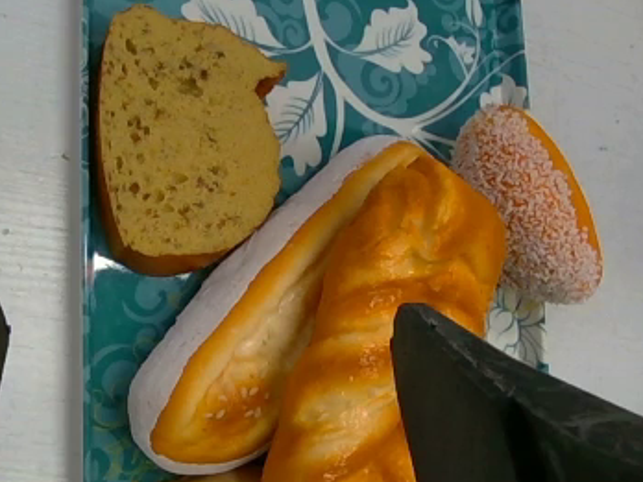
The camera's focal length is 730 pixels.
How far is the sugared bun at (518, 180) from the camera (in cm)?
38.6
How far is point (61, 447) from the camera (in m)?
0.315
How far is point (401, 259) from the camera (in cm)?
29.2
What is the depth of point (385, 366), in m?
0.286
